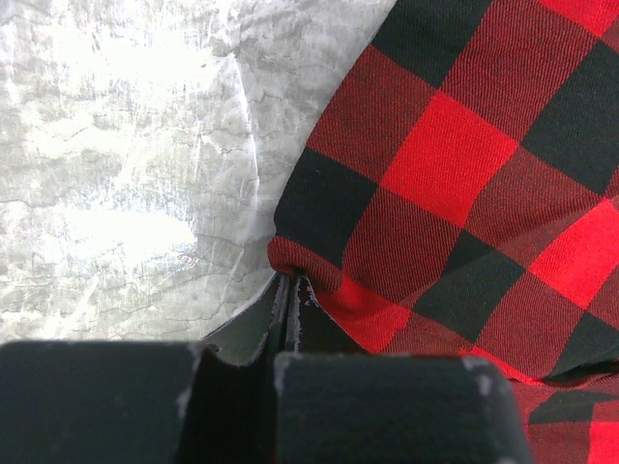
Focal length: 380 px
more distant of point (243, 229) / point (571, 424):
point (571, 424)
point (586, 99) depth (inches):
5.4
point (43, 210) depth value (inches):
5.1
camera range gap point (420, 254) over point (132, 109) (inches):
1.2
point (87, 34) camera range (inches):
4.4
